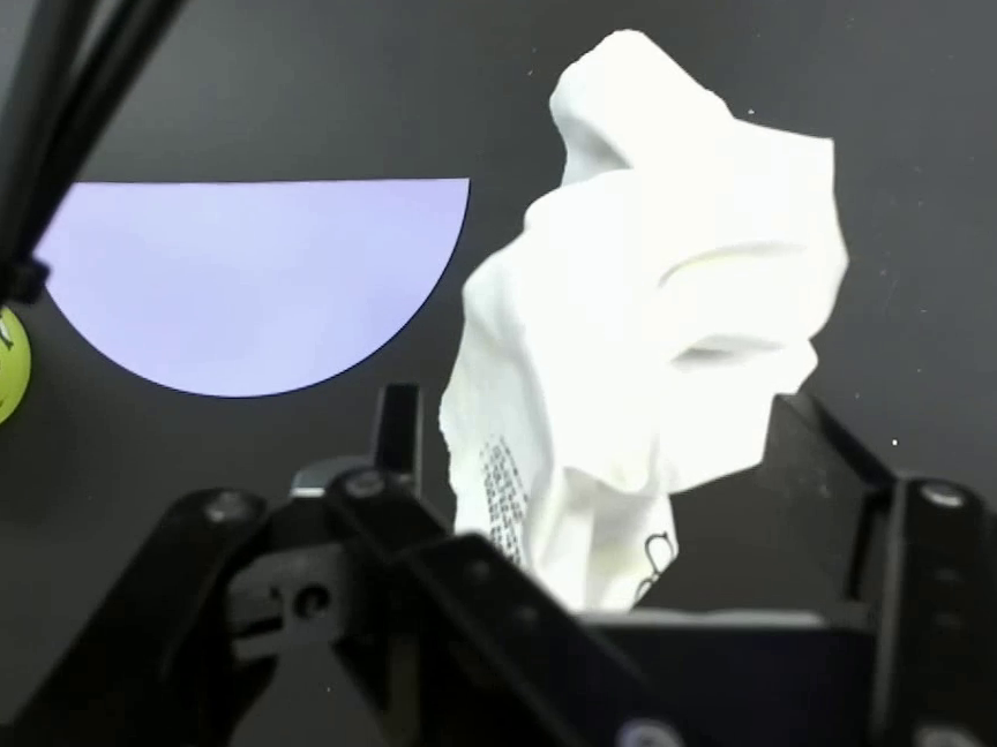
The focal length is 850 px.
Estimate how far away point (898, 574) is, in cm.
9.6
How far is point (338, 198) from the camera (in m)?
0.47
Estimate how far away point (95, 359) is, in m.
0.47
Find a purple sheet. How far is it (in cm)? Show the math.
Position in the image: (235, 284)
Edge pixels: (252, 183), (255, 396)
Apparent size = sqrt((255 - 252)^2 + (396 - 183)^2) = 213 px
Actual size: about 11.8 cm
Depth = focal length * actual size / apparent size = 850 * 11.8 / 213 = 47.1 cm
